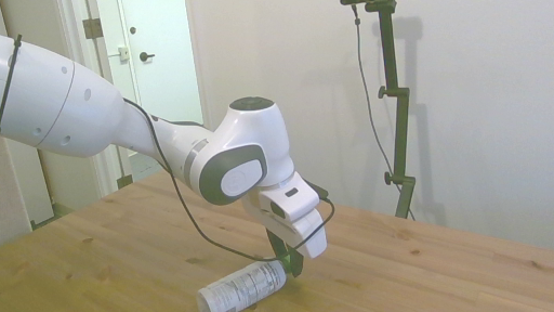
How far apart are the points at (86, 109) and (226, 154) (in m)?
0.210
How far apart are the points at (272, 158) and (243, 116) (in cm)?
8.1
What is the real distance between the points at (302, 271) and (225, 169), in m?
0.301
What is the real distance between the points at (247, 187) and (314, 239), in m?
0.141
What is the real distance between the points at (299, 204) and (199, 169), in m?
0.165
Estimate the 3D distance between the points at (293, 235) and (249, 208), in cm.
13.6
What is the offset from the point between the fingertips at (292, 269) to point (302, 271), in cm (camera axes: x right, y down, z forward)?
1.4, -0.5, -2.6
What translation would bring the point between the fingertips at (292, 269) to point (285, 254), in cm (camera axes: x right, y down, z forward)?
-1.3, -2.6, 0.6
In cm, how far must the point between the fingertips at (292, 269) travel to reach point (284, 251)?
3.5
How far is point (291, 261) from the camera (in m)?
0.751
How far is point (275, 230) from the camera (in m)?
0.736
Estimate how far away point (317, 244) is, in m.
0.659
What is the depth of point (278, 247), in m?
0.785
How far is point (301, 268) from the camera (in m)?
0.760
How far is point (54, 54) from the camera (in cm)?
47.4
